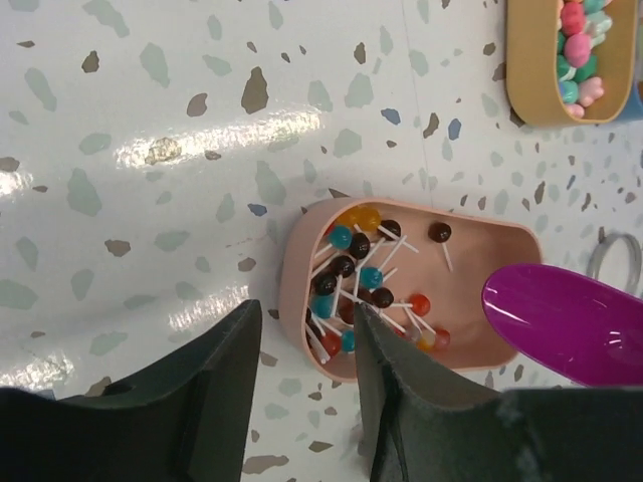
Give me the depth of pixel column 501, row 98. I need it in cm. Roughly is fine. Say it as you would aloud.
thirty centimetres
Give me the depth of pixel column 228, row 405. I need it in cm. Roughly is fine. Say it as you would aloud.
nine centimetres
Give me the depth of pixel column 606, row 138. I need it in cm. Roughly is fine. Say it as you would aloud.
thirty-seven centimetres
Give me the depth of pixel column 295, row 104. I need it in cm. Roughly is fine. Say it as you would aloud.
twenty-two centimetres
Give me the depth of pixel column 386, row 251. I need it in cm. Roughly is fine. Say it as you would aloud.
twenty-six centimetres
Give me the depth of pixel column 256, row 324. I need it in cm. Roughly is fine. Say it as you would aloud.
thirteen centimetres
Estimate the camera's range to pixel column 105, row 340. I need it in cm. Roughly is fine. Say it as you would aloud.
nineteen centimetres
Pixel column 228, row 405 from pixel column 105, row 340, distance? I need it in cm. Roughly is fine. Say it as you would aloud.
thirteen centimetres
